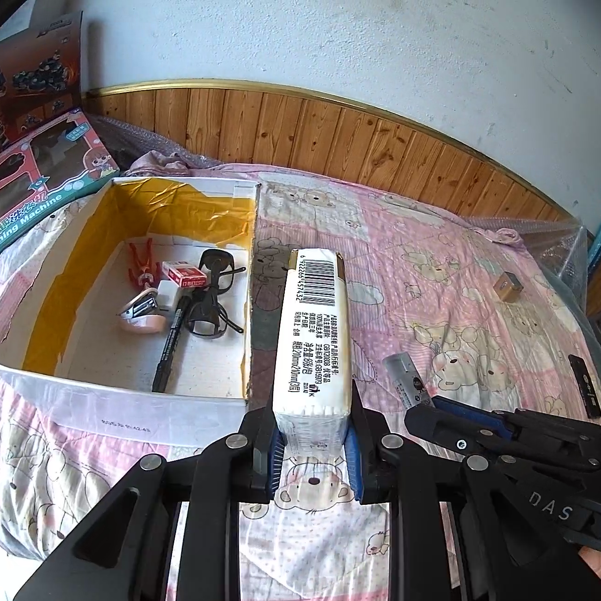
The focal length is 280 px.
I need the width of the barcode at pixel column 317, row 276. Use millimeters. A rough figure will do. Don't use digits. twelve millimetres
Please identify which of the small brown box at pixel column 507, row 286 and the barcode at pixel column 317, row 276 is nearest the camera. the barcode
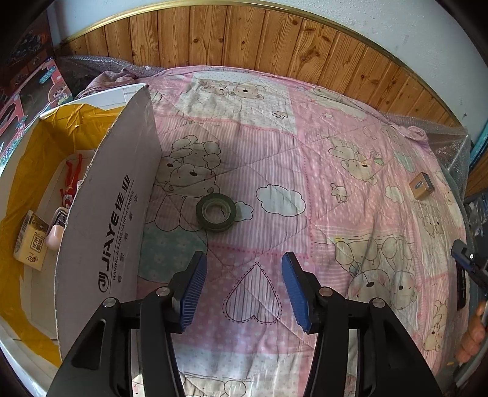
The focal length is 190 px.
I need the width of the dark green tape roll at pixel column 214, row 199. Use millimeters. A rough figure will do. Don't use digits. forty-eight millimetres
